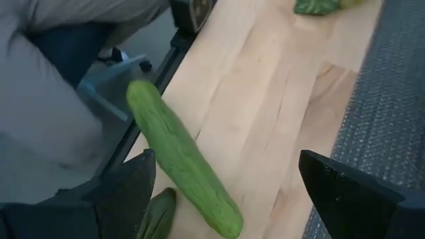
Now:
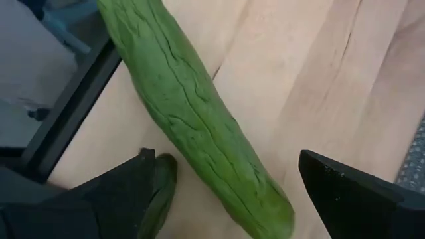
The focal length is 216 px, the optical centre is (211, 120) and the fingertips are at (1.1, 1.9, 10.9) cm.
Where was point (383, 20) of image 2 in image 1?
[301, 94]
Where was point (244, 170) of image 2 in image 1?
[210, 192]
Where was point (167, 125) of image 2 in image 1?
[168, 171]
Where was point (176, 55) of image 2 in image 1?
[171, 131]
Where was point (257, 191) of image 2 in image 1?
[217, 203]
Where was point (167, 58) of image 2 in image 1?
[166, 133]
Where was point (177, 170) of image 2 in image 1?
[176, 198]
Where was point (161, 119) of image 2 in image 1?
[165, 168]
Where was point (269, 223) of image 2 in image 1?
[224, 221]
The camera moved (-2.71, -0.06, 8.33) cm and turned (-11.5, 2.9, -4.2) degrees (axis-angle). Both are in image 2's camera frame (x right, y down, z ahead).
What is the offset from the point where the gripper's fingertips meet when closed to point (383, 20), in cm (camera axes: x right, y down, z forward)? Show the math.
Match in image 1: (301, 94)
Lens distortion: small
Without the rotation = (301, 94) rotated by (11.5, -2.9, 4.2) degrees = (295, 56)
Shift in x = 295 - 383 = -88 px
Pixels from centre = 295 - 211 = 84 px
Depth = (focal length * move right - pixels from centre * move ahead) / shift = (216 * (-2.71) - 84 * 8.33) / (-88) = (-585.36 - 699.72) / (-88) = -1285.08 / (-88) = 14.6 cm
Right of the camera ~ 11.8 cm
Down from the camera ~ -6.8 cm
Offset = (right, down, depth) - fingertips = (11.8, -6.8, 14.6) - (1.1, 1.9, 10.9) = (10.7, -8.7, 3.7) cm
Would closing now pinch that exact spot? no
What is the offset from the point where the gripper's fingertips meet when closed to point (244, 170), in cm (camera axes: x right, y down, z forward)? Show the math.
Match in image 1: (210, 192)
Lens distortion: small
Without the rotation = (210, 192) rotated by (11.5, -2.9, 4.2) degrees = (196, 146)
Shift in x = 196 - 244 = -48 px
Pixels from centre = 196 - 211 = -15 px
Depth = (focal length * move right - pixels from centre * move ahead) / shift = (216 * (-2.71) - (-15) * 8.33) / (-48) = (-585.36 - (-124.95)) / (-48) = -460.41 / (-48) = 9.6 cm
Right of the camera = (x - centre x) * depth / focal length = (244 - 211) * 9.6 / 216 = 1.5 cm
Down from the camera = (y - centre y) * depth / focal length = (170 - 120) * 9.6 / 216 = 2.2 cm
Offset = (right, down, depth) - fingertips = (1.5, 2.2, 9.6) - (1.1, 1.9, 10.9) = (0.4, 0.3, -1.3) cm
Would closing now pinch that exact spot? yes
